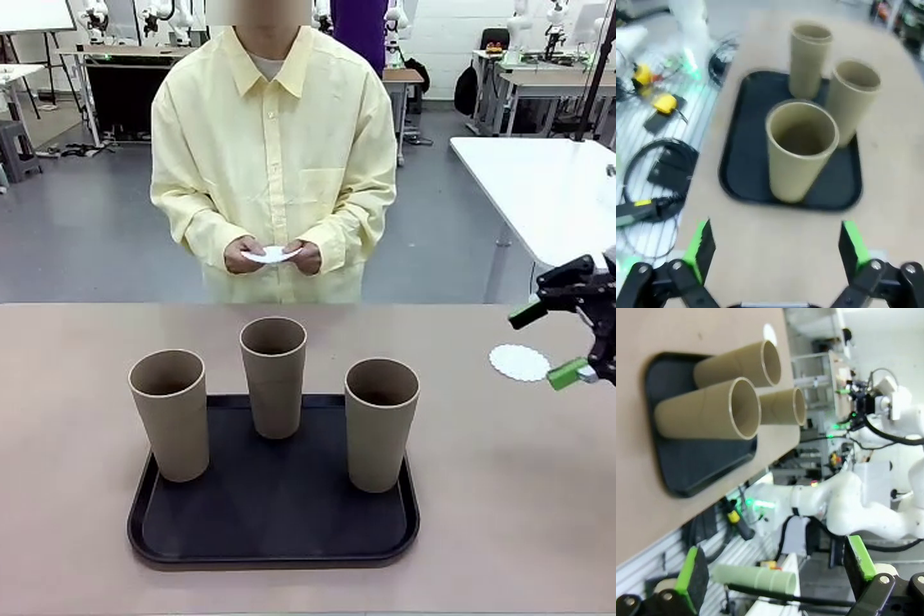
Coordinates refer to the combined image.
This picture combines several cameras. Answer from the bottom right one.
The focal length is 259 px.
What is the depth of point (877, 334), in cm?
415.1
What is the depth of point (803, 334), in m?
4.441
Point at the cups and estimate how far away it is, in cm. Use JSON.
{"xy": [715, 410], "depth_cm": 32.7}
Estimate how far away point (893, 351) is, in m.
4.115
